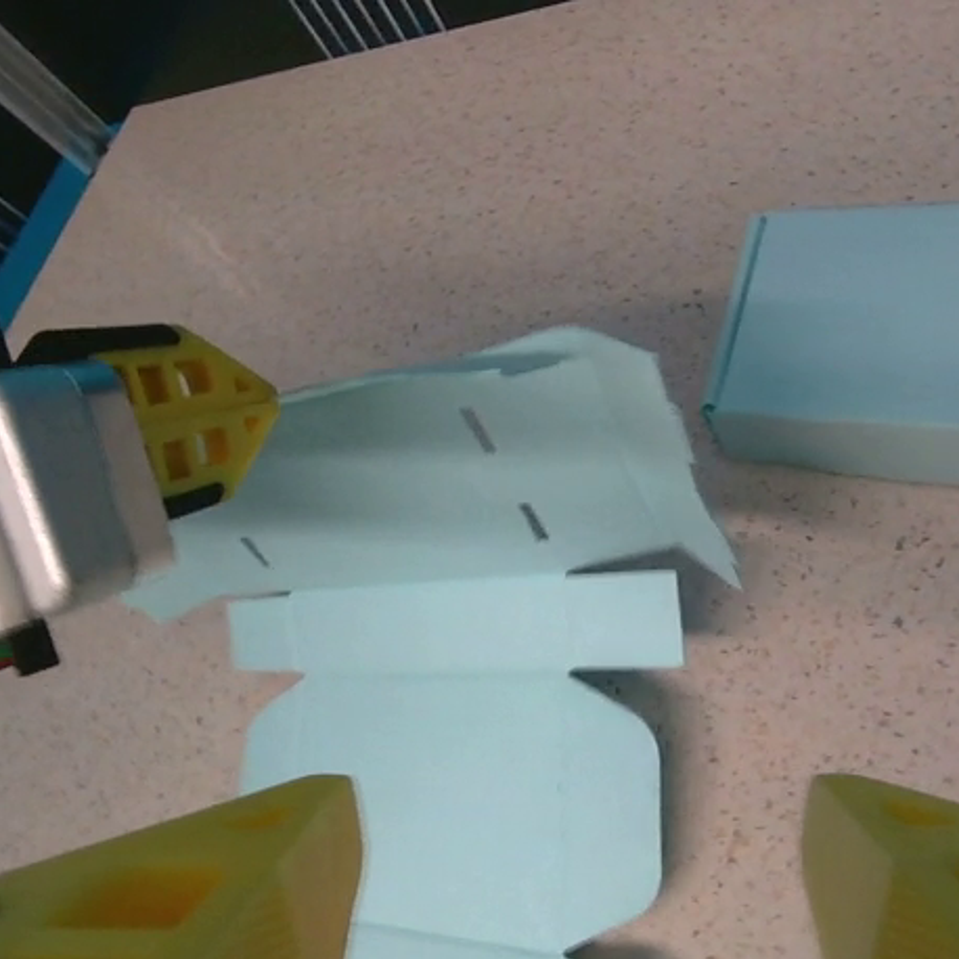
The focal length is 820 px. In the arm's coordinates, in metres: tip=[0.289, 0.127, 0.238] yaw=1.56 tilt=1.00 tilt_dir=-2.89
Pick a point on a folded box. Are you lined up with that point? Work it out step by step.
Folded box: at (943, 346)
Where the gripper would land if it went straight down: (831, 902)
Gap right in the picture ≈ 0.073 m
Gap up in the picture ≈ 0.182 m
Picture right, in the arm's axes = (cos(yaw), sin(yaw)) = (cos(1.56), sin(1.56)) = (0.011, 1.000)
Picture up, in the arm's axes = (-sin(yaw), cos(yaw)) = (-1.000, 0.011)
Move = gap right × picture right + gap up × picture up = 0.073 × (0.011, 1.000) + 0.182 × (-1.000, 0.011) = (-0.181, 0.075) m
New position = tip + move = (0.289, 0.127) + (-0.181, 0.075) = (0.108, 0.202) m
Distance to move = √((-0.181)² + 0.075²) = 0.196 m
Lined up (within 0.02 m)? 0.196 ≥ 0.02, so no
